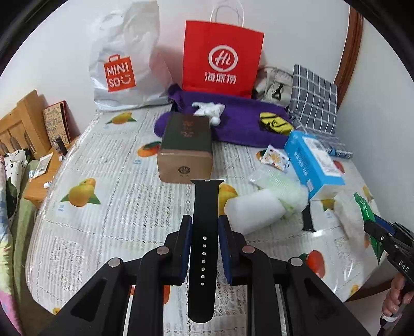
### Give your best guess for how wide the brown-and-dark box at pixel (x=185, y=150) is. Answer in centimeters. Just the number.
7.7

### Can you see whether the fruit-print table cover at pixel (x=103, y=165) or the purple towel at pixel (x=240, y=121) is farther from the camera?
purple towel

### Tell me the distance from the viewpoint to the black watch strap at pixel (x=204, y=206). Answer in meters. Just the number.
0.119

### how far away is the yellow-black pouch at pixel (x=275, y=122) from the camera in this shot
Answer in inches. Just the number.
15.3

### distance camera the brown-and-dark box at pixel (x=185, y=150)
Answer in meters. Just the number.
0.217

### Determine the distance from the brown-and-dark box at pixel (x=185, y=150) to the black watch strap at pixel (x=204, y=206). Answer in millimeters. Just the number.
119

